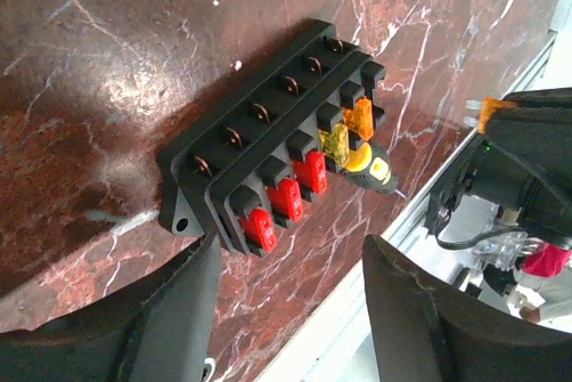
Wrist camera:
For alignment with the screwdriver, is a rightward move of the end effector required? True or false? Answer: True
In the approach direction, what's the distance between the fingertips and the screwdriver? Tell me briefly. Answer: The screwdriver: 71mm.
